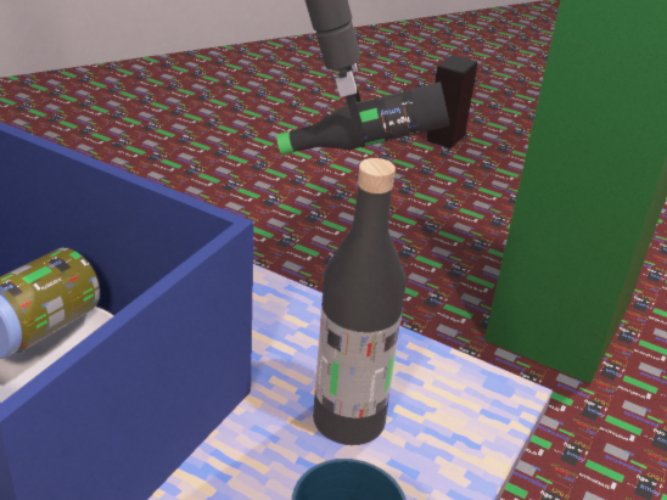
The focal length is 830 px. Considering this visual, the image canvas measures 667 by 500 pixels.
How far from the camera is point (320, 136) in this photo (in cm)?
112.4

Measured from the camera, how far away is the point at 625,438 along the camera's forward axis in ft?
6.21

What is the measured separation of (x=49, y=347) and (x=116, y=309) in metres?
0.08

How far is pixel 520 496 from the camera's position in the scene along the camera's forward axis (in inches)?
68.49

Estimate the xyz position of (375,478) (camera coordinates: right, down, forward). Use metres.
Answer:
(0.034, 0.189, 0.697)

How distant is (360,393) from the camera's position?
0.81m

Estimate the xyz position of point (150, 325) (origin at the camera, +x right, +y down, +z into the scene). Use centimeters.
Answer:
(-14.9, 6.1, 67.4)

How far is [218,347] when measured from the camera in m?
0.79

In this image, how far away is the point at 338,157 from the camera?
9.367 ft

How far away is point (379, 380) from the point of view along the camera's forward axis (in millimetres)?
803

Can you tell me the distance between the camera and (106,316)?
88.7 centimetres

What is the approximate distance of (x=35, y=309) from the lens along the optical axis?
0.79 metres

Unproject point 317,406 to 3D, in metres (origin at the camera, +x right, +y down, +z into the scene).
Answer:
(-0.017, 0.159, 0.848)
